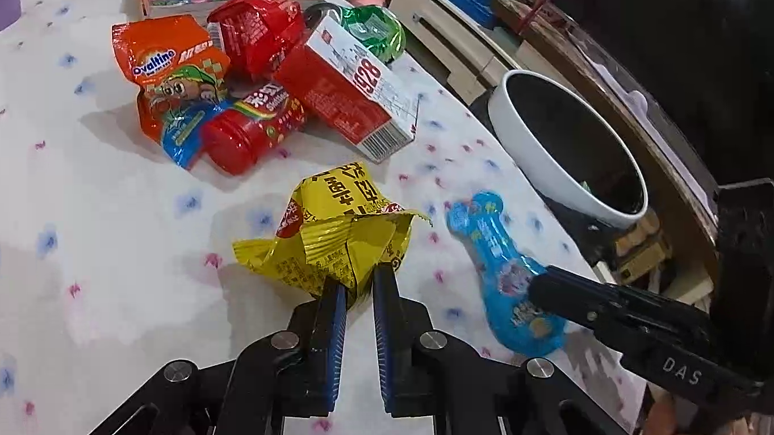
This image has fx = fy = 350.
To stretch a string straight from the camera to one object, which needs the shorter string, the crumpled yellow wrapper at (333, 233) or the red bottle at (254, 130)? the crumpled yellow wrapper
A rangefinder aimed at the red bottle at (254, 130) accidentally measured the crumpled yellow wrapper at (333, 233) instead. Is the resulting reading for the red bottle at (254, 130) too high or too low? too low
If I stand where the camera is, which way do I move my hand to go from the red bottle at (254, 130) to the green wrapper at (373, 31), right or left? right
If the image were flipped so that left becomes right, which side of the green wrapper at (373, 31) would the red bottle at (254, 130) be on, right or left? right
